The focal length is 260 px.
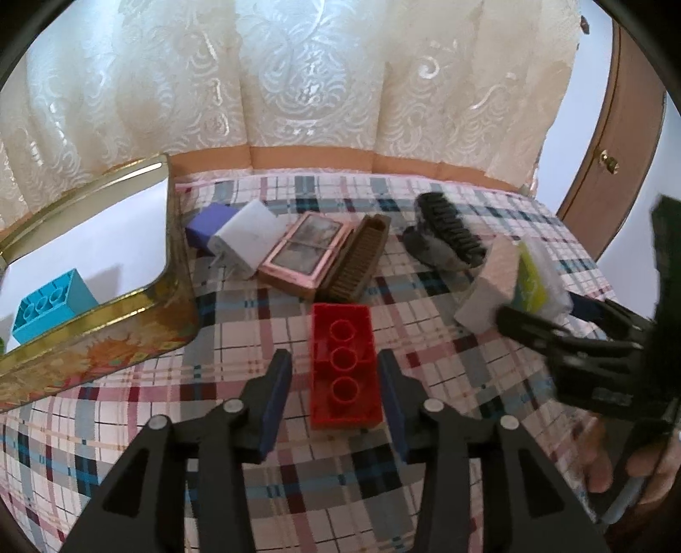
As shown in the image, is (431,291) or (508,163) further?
(508,163)

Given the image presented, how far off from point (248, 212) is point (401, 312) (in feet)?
0.410

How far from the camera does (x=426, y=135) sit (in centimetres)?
27.3

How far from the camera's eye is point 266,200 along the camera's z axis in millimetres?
235

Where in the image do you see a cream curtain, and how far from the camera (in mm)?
[319, 76], 195 mm

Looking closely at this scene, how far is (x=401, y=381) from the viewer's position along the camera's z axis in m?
0.092

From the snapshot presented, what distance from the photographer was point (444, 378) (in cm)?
14.2

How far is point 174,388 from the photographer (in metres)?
0.117

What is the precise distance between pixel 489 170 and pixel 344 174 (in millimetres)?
244

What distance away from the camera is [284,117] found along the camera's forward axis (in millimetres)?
232

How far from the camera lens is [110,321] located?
91mm

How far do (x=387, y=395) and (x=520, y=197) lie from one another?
18.70 inches

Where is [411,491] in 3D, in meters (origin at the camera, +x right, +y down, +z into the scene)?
(0.039, 0.101, 0.098)

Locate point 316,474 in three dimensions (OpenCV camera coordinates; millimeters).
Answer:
(-8, 87, 102)

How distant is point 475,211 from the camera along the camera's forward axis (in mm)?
288

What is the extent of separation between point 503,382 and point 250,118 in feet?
1.092

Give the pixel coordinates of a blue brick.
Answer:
[46, 310]

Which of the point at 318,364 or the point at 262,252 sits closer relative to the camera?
the point at 318,364

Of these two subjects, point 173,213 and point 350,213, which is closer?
point 173,213
